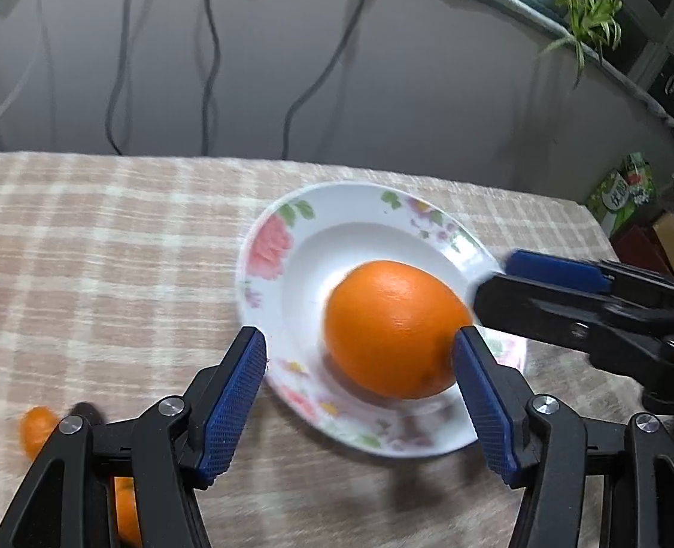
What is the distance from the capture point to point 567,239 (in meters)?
0.37

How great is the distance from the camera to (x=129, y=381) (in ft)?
0.53

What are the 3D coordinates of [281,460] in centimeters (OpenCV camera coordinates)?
(-2.8, 9.2, 16.3)

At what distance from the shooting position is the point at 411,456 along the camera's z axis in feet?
0.49

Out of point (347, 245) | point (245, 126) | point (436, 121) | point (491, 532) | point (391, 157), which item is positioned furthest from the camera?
point (391, 157)

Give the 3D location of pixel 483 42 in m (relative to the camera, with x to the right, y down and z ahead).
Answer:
(0.193, -0.305, 0.390)

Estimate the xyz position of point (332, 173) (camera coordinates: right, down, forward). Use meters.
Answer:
(-0.004, -0.085, 0.303)

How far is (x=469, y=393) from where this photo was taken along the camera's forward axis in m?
0.10

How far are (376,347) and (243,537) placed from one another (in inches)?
4.34

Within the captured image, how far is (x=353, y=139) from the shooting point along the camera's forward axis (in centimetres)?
49.7

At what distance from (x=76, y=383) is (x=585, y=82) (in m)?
0.74

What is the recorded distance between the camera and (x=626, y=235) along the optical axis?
0.68 metres

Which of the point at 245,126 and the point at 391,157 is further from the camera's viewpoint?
the point at 391,157

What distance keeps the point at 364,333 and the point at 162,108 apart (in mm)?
399

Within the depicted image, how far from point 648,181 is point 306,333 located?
0.87 meters

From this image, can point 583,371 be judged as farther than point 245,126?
No

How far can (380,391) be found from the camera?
0.524 ft

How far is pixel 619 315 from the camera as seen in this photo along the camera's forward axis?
86mm

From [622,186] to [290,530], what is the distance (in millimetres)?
910

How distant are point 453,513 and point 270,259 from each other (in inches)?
6.88

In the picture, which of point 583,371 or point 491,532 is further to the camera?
point 583,371

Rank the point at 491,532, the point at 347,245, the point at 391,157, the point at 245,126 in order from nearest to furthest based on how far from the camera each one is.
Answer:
the point at 491,532 < the point at 347,245 < the point at 245,126 < the point at 391,157

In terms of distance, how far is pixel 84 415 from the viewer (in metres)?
0.13
